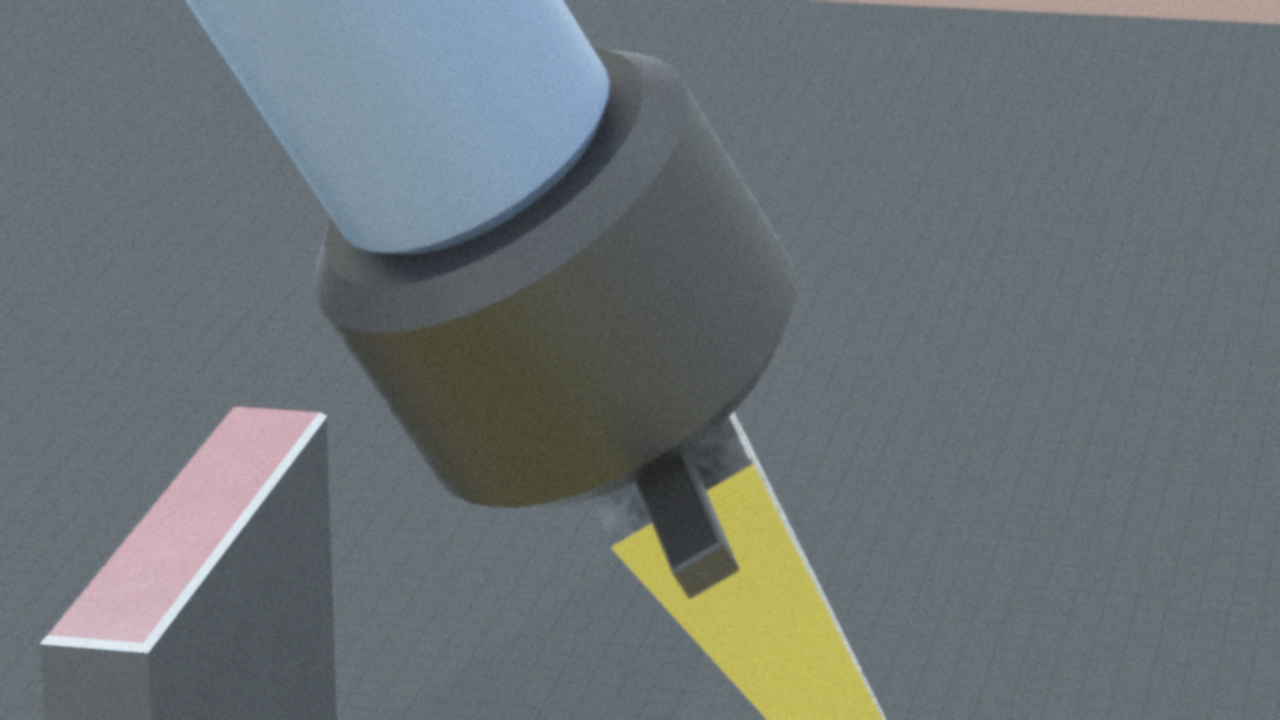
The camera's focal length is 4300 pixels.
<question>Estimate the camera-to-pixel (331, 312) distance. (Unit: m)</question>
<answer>0.64 m.</answer>
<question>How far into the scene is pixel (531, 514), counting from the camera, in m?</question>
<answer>3.69 m.</answer>
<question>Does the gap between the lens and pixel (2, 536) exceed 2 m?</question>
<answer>Yep.</answer>
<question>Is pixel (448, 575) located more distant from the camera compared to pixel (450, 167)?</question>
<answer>Yep.</answer>
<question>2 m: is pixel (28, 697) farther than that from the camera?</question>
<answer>Yep.</answer>
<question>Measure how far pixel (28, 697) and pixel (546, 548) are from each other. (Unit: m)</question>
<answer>0.49 m.</answer>
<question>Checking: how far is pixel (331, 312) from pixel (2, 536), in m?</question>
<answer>3.05 m.</answer>
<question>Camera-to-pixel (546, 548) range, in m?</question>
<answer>3.62 m.</answer>
